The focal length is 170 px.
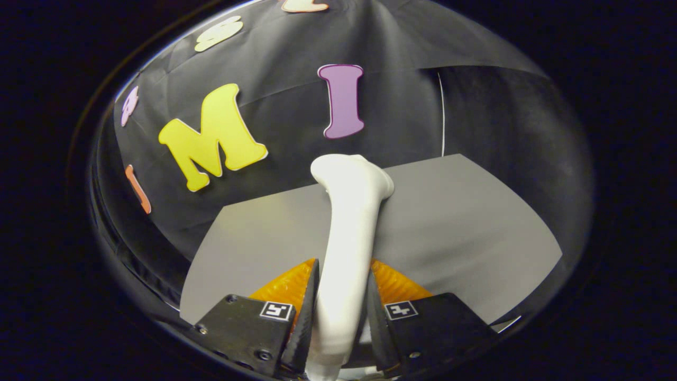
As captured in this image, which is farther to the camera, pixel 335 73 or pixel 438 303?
pixel 335 73

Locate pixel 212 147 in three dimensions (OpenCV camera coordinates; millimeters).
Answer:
(-403, -161, 389)

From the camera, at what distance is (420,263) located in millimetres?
133

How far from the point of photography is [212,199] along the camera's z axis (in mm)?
492

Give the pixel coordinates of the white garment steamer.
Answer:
[349, 233]

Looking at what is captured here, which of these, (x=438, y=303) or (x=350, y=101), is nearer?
(x=438, y=303)

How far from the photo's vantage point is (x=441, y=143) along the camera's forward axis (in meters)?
0.544

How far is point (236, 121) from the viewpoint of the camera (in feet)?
1.245

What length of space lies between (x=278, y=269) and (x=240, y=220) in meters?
0.146

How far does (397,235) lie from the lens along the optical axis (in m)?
0.169

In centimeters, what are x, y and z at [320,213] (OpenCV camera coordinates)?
(-3.2, 3.2, 23.1)

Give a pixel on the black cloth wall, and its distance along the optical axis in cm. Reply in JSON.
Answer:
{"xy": [402, 95], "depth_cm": 45.1}

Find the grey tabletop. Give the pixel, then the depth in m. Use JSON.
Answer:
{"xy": [465, 227], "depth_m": 0.150}

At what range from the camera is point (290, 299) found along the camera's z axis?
79 millimetres

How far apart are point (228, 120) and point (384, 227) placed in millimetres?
508

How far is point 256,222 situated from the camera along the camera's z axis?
23.7 cm

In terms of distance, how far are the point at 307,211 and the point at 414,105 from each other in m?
0.523

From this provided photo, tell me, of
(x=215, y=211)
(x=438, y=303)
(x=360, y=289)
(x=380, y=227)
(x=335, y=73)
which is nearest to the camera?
(x=438, y=303)

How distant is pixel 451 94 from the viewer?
360mm

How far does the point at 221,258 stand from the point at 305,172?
0.442m
